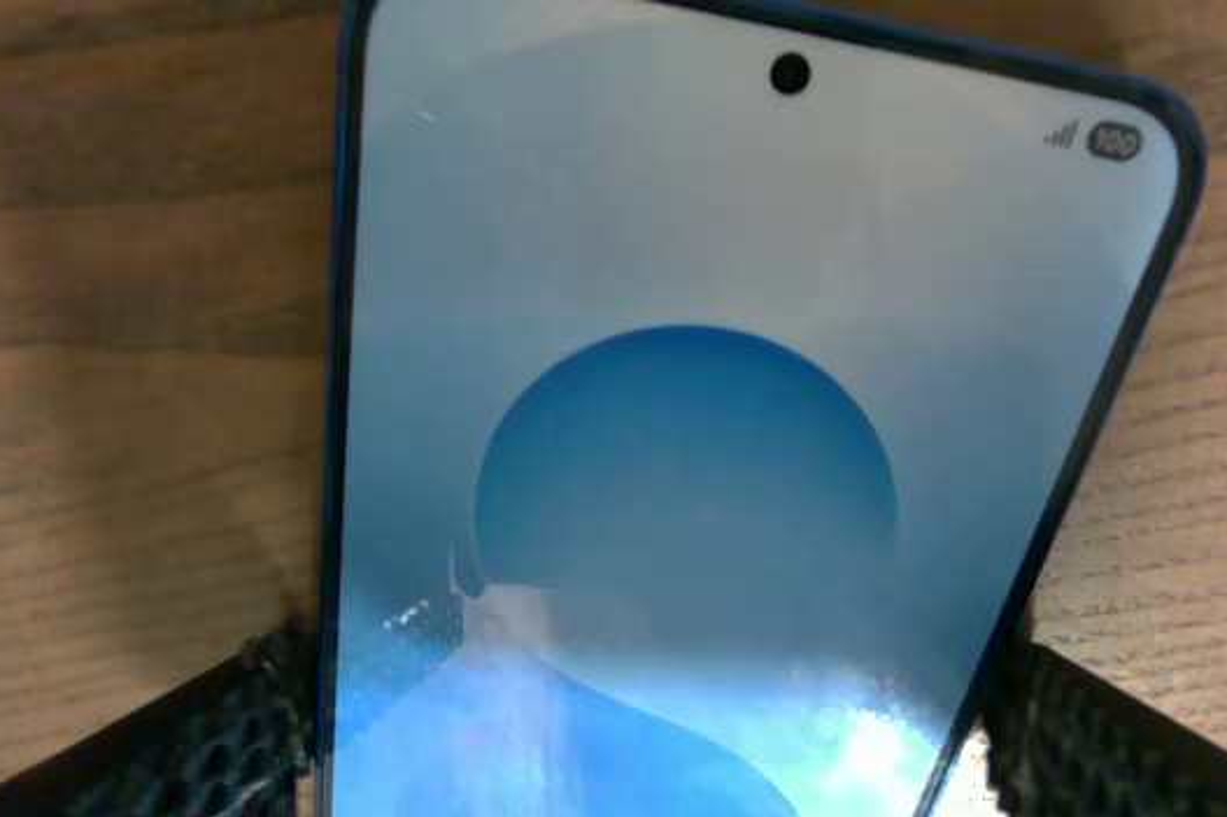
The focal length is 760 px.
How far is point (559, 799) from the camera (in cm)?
9.1
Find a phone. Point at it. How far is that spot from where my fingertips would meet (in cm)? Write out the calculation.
Where the fingertips would meet: pixel (650, 687), depth ~ 9.5 cm
Phone: pixel (757, 243), depth ~ 6.7 cm
Ahead = object depth - fingertip depth = 6.7 - 9.5 = -2.8 cm
Right of the fingertips ~ 1.0 cm
Down from the fingertips ~ -4.9 cm
Straight-line distance = sqrt(ahead**2 + right**2 + down**2) = sqrt((-2.8)**2 + 1.0**2 + (-4.9)**2) = 5.7 cm
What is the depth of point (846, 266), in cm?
6.7
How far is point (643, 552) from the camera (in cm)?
7.8
